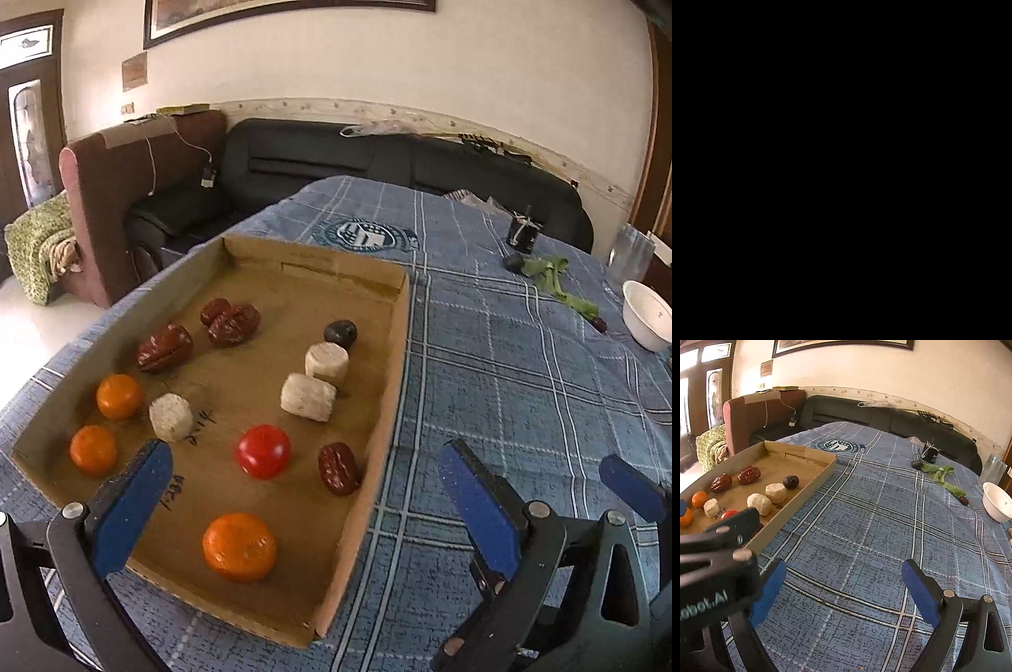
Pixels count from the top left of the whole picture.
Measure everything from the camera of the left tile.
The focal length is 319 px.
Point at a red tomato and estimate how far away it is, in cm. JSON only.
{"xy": [264, 451], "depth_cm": 16.1}
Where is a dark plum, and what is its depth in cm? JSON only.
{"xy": [340, 332], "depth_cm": 24.5}
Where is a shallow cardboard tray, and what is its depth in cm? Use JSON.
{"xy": [393, 382], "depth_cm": 19.9}
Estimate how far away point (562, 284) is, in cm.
38.9
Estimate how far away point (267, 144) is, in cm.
132.8
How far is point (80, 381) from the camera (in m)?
0.186
